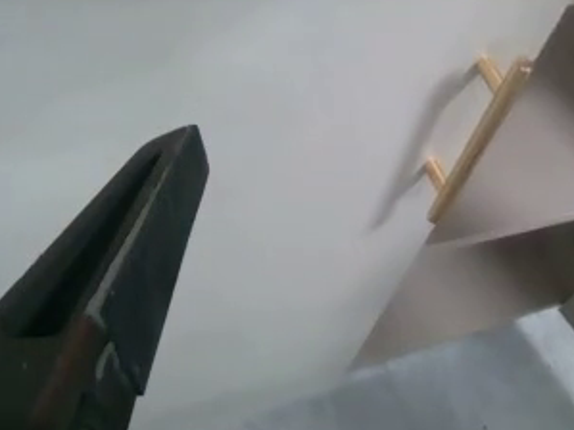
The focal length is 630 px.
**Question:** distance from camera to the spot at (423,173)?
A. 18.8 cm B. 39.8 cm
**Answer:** B. 39.8 cm

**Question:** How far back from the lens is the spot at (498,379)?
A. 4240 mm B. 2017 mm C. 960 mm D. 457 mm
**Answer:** C. 960 mm

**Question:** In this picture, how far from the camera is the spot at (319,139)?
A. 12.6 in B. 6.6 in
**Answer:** A. 12.6 in

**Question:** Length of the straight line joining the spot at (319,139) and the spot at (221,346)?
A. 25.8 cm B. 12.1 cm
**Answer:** A. 25.8 cm

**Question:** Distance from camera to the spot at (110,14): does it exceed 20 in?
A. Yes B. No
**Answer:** B. No

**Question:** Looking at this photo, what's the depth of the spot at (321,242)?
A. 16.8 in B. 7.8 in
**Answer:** A. 16.8 in

